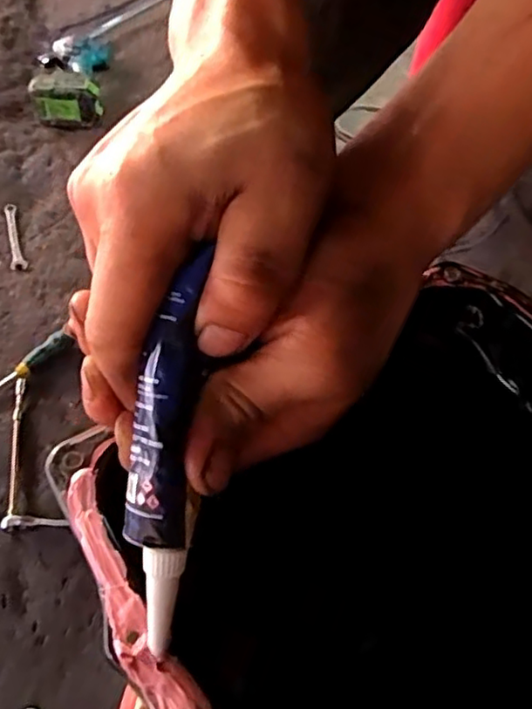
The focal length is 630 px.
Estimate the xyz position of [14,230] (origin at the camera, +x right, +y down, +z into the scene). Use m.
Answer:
(-0.460, -0.226, 1.131)

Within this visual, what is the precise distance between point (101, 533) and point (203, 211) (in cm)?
13.3

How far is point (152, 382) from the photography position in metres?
0.195

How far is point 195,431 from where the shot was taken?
7.86 inches

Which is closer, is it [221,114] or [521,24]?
[221,114]

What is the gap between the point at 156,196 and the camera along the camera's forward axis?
0.576 ft

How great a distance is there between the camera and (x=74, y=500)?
0.819 ft

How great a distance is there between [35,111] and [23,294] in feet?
1.692

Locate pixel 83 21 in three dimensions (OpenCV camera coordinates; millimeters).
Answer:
(-463, -845, 1566)

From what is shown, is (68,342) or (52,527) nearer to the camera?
(52,527)

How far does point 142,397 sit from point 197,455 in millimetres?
25

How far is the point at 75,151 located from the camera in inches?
48.08

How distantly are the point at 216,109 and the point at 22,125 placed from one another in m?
1.283

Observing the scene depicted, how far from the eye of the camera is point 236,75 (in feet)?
0.643

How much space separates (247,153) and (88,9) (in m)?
1.728

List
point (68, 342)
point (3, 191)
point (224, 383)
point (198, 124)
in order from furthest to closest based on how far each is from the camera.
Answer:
1. point (3, 191)
2. point (68, 342)
3. point (224, 383)
4. point (198, 124)

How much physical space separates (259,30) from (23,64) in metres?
1.445

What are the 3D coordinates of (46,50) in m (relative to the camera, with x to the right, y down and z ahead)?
(-0.522, -0.724, 1.467)

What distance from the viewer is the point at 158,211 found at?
0.580 ft

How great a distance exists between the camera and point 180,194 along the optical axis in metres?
0.177

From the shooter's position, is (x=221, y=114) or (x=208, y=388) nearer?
(x=221, y=114)

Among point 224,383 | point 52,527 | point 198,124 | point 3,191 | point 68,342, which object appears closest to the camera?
point 198,124

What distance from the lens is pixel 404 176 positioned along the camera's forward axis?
20.9 centimetres
